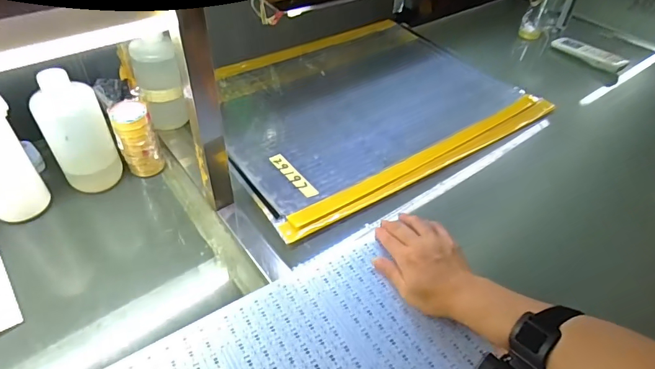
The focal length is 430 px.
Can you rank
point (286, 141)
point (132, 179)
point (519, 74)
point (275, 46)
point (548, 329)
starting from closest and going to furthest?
point (548, 329), point (132, 179), point (286, 141), point (275, 46), point (519, 74)

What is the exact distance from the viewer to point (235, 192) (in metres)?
0.612

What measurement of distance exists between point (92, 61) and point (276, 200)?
1.255ft

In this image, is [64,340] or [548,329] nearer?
[548,329]

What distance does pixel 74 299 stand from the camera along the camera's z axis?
50.7 cm

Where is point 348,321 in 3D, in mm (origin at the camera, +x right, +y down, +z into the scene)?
(24, 154, 484)

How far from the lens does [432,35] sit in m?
1.429

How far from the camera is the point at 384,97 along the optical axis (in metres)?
0.819

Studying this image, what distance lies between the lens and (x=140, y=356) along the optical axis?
0.444m

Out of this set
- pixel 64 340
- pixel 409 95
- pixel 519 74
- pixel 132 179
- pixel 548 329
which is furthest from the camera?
pixel 519 74

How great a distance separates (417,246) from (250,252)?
20.9cm

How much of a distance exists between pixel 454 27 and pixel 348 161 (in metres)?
0.902

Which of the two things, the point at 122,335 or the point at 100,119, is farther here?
the point at 100,119

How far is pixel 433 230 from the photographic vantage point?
20.71 inches

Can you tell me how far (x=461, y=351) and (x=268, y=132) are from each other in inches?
17.41

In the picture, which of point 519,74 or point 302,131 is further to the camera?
point 519,74

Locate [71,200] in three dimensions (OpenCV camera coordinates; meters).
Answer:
(-0.361, 0.023, 0.607)

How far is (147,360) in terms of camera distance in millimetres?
441

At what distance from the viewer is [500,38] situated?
125.3 cm

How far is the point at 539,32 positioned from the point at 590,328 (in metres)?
0.897

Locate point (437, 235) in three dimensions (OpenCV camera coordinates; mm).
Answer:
(133, 61, 519)

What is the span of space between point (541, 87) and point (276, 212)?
90.8 cm

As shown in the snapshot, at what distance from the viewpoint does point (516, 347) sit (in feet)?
1.275
